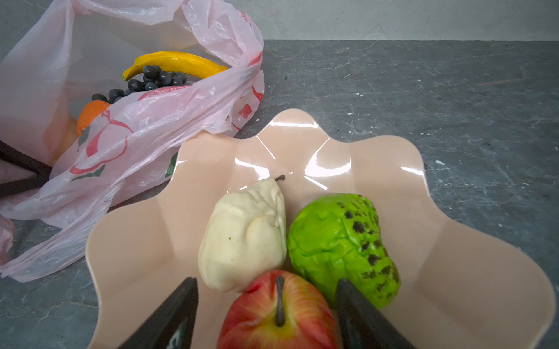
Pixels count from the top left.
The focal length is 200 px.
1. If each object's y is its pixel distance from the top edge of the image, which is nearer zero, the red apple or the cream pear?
the cream pear
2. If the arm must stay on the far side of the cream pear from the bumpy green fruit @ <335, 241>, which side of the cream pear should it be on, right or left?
left
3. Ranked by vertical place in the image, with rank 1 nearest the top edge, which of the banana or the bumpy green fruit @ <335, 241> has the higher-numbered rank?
the bumpy green fruit
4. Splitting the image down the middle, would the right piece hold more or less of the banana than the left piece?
less
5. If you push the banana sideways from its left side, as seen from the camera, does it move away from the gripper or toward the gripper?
toward the gripper
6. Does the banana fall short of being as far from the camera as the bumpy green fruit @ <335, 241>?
no
